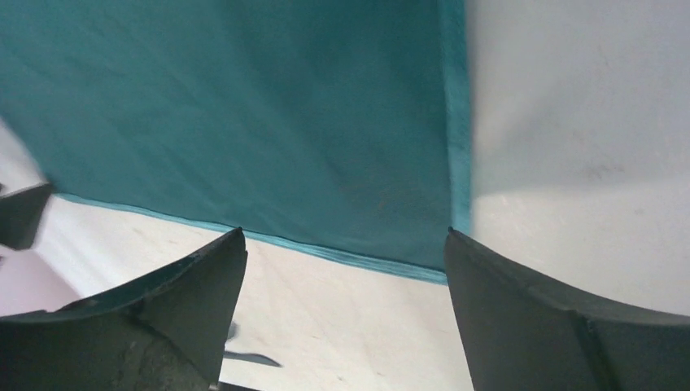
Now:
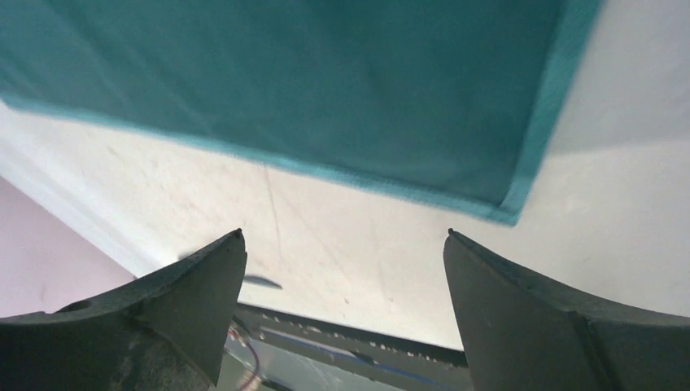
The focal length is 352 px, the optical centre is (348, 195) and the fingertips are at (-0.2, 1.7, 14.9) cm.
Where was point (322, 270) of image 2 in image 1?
[315, 344]
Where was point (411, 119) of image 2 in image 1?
[368, 202]
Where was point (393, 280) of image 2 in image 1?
[378, 351]
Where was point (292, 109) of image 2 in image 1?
[281, 197]
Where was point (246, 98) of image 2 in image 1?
[247, 190]
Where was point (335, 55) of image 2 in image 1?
[307, 157]
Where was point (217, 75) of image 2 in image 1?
[226, 173]
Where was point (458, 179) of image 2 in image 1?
[413, 252]
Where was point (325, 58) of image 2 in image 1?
[301, 159]
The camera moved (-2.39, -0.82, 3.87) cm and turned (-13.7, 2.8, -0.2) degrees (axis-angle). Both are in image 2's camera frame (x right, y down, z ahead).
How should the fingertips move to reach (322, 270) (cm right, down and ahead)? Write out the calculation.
In image 1: (315, 344)
Lens distortion: small
Without the rotation = (315, 344) rotated by (13.7, -2.8, 0.2) degrees = (300, 253)
Parallax in x = 300 - 322 = -22 px
Pixels from centre = 300 - 348 = -48 px
Depth = (focal length * move right - pixels from centre * move ahead) / parallax = (352 * (-2.39) - (-48) * 3.87) / (-22) = (-841.28 - (-185.76)) / (-22) = -655.52 / (-22) = 29.8 cm
Right of the camera = (x - centre x) * depth / focal length = (322 - 348) * 29.8 / 352 = -2.2 cm
Down from the camera = (y - centre y) * depth / focal length = (270 - 195) * 29.8 / 352 = 6.3 cm
Offset = (right, down, depth) - fingertips = (-2.2, 6.3, 29.8) - (-0.2, 1.7, 14.9) = (-2.0, 4.6, 14.9) cm
Between the fingers? no
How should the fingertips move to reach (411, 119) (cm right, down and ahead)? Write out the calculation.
In image 1: (368, 202)
Lens distortion: small
Without the rotation = (368, 202) rotated by (13.7, -2.8, 0.2) degrees = (351, 117)
Parallax in x = 351 - 411 = -60 px
Pixels from centre = 351 - 348 = 3 px
Depth = (focal length * move right - pixels from centre * move ahead) / parallax = (352 * (-2.39) - 3 * 3.87) / (-60) = (-841.28 - 11.61) / (-60) = -852.89 / (-60) = 14.2 cm
Right of the camera = (x - centre x) * depth / focal length = (411 - 348) * 14.2 / 352 = 2.5 cm
Down from the camera = (y - centre y) * depth / focal length = (119 - 195) * 14.2 / 352 = -3.1 cm
Offset = (right, down, depth) - fingertips = (2.5, -3.1, 14.2) - (-0.2, 1.7, 14.9) = (2.7, -4.8, -0.7) cm
Between the fingers? no
